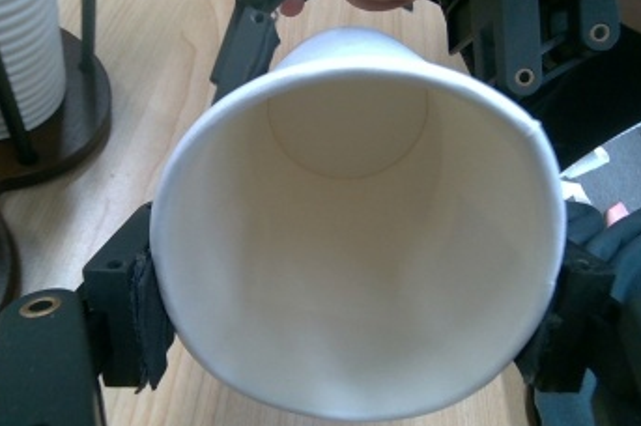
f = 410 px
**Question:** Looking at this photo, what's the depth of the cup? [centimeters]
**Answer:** The cup lies at roughly 12.1 cm from the camera.

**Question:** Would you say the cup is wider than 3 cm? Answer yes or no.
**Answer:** Yes.

